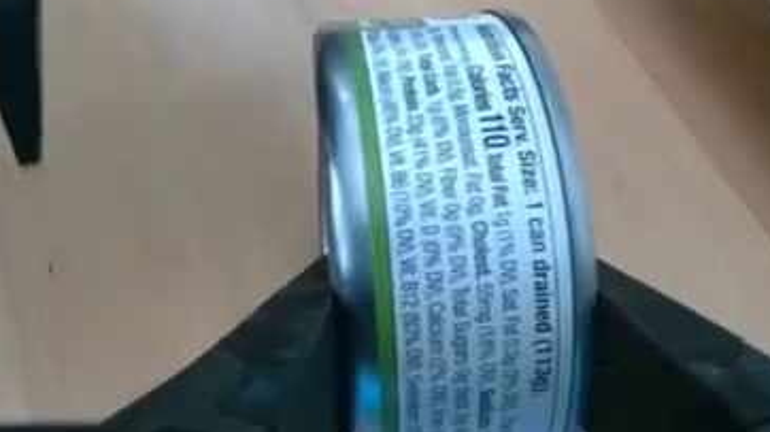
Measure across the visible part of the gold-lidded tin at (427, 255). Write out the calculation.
Actual span ≈ 3.4 cm
Edges: (330, 264), (591, 242)
Apparent span = sqrt((591 - 330)^2 + (264 - 242)^2) = 262 px
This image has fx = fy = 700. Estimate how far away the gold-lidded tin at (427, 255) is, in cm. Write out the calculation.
Depth = focal length * actual span / apparent span = 700 * 3.4 / 262 = 9.1 cm
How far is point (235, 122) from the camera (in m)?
0.196
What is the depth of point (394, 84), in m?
0.098
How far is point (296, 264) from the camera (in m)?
0.176
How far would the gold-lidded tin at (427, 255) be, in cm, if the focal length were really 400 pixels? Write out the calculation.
Depth = focal length * actual span / apparent span = 400 * 3.4 / 262 = 5.2 cm
